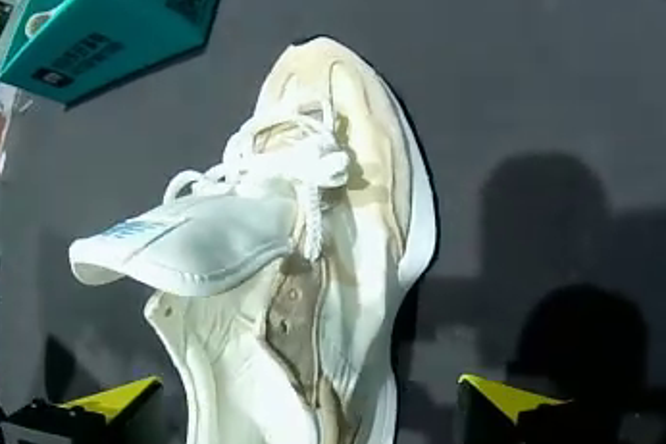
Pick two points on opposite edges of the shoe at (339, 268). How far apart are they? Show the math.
Real span ~ 15.7 cm
Edge pixels: (164, 344), (436, 227)
Span in pixels = sqrt((436 - 164)**2 + (344 - 227)**2) = 296 px
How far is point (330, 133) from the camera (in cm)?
18.3
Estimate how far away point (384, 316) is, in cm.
19.0
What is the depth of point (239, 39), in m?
0.35
